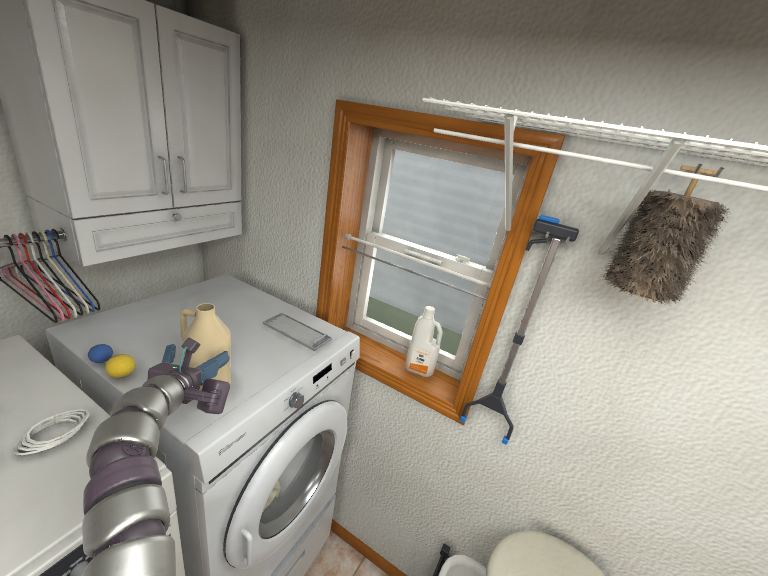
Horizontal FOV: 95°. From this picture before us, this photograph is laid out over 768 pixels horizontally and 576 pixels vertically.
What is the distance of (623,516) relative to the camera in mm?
1107

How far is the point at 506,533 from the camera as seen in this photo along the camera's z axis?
53.56 inches

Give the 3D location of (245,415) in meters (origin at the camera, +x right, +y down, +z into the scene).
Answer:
(-0.374, 0.344, 0.950)

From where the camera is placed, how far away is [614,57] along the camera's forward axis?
2.627 ft

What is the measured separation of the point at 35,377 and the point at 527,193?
56.27 inches

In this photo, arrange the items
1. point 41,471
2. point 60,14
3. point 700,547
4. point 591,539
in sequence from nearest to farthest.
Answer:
point 41,471 < point 60,14 < point 700,547 < point 591,539

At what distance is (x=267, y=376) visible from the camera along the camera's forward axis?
1.10 m

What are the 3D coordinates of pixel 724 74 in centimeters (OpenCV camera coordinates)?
(70.1, -43.9, 72.4)

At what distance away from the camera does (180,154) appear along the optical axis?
124.7cm

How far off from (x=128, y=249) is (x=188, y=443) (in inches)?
29.20

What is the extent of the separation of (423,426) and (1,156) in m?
1.69

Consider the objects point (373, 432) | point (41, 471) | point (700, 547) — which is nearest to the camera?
point (41, 471)

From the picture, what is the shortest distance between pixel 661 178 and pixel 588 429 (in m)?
0.74

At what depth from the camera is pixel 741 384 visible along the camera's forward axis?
0.86 m

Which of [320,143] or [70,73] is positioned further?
[320,143]

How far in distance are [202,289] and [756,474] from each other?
6.250 feet

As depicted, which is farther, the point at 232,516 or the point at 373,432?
the point at 373,432

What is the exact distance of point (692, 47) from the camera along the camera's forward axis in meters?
0.73

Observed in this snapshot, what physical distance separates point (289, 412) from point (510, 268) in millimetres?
804

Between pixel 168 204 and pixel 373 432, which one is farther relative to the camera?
pixel 373 432

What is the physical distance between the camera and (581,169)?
89.5 cm

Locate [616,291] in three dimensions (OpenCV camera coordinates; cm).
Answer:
(61.8, 0.9, 93.5)

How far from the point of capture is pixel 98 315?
1.24 meters
